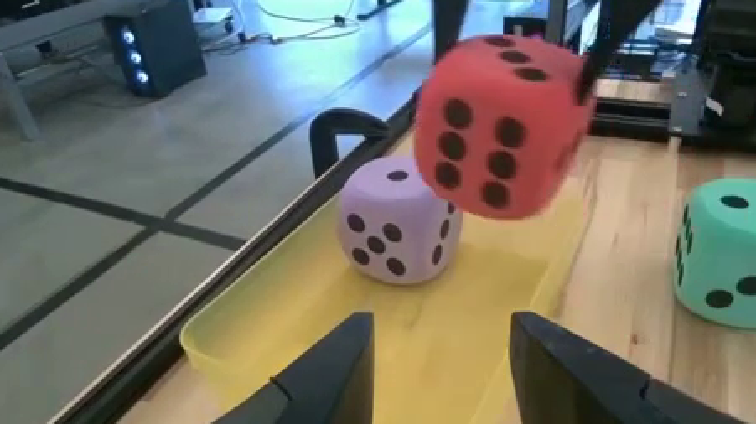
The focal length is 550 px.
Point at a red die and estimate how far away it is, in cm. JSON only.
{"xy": [502, 126], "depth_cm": 26.6}
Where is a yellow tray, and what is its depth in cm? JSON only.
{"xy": [441, 319], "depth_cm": 41.3}
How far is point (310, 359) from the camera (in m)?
0.082
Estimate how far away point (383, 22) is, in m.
4.370
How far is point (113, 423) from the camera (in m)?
0.356
